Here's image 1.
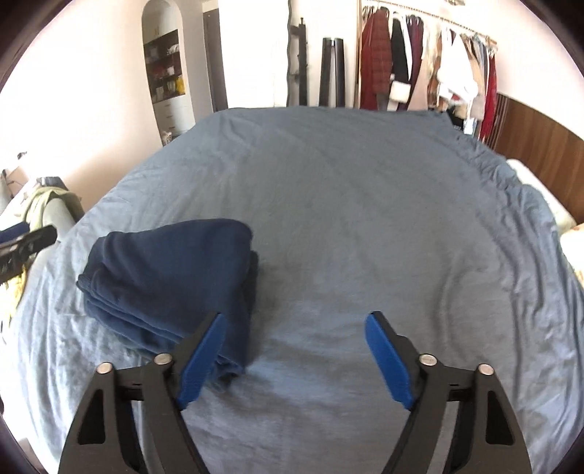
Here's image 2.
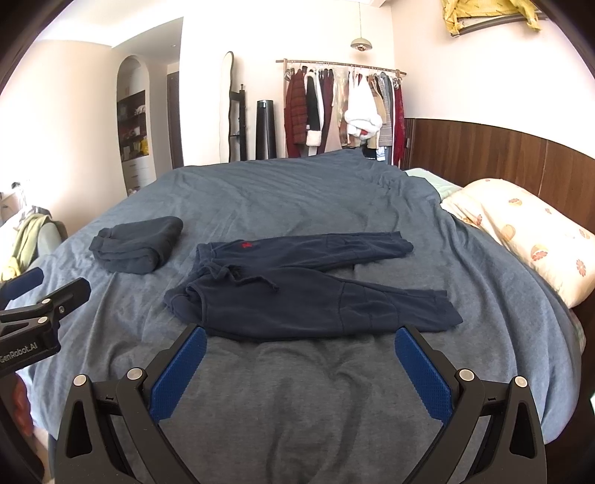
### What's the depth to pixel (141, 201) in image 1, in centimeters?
Approximately 48.7 centimetres.

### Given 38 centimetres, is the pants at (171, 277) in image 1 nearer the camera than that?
Yes.

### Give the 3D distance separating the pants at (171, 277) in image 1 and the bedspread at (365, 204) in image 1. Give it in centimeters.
~37.2 centimetres

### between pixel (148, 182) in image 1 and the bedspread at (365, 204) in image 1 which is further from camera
Pixel (148, 182) in image 1 sits farther back.

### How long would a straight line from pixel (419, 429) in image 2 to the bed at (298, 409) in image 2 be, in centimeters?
Roughly 13.4 centimetres.

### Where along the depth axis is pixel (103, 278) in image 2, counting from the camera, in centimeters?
Maybe 40.2 centimetres.

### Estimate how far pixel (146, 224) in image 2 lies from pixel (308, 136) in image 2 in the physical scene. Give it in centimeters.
approx 129.0 centimetres

